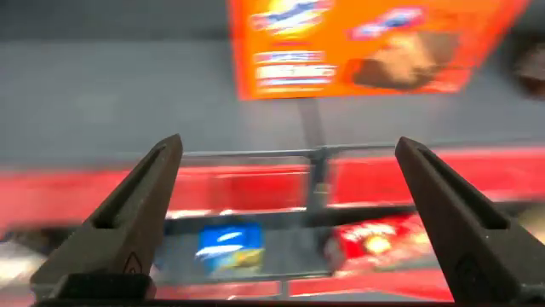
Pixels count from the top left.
pixel column 395, row 131 compared to pixel column 304, row 269, nearer	pixel column 395, row 131
camera range to pixel column 422, row 74	0.222 m
pixel column 499, row 147 depth estimate	0.207 m
distant one of pixel column 341, row 64, pixel column 450, row 234	pixel column 341, row 64
pixel column 132, row 153 range from camera	0.200 m
spatial distance pixel column 450, row 234 to pixel column 132, row 153	0.194 m
pixel column 304, row 269 → pixel column 499, row 147 length	0.441 m
